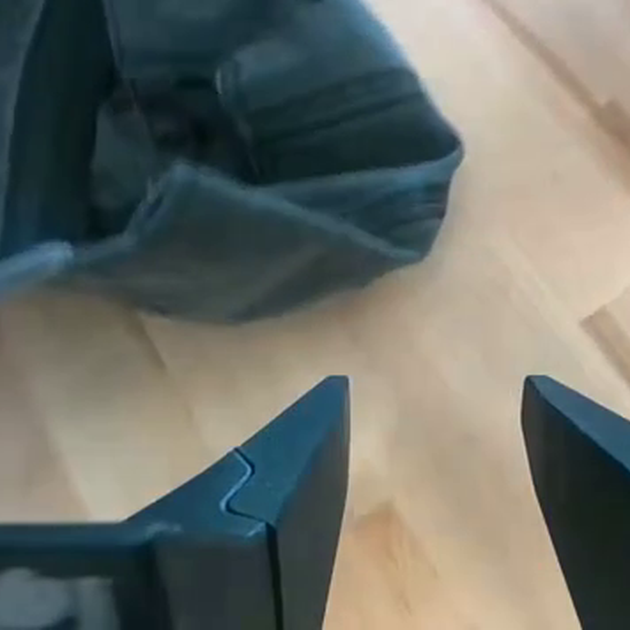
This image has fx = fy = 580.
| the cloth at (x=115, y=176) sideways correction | Left 11.5 centimeters |
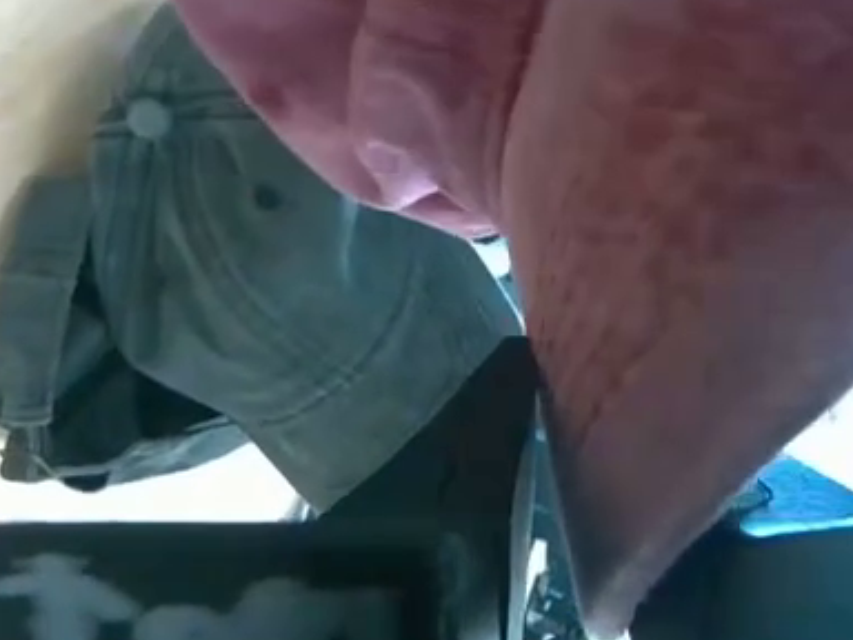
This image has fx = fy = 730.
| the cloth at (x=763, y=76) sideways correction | Right 1.9 centimeters |
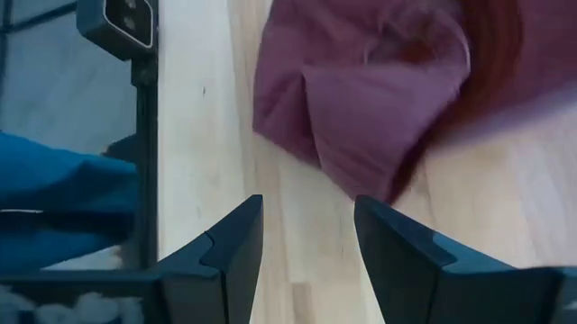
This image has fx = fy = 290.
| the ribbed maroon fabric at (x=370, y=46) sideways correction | Right 4.3 centimeters |
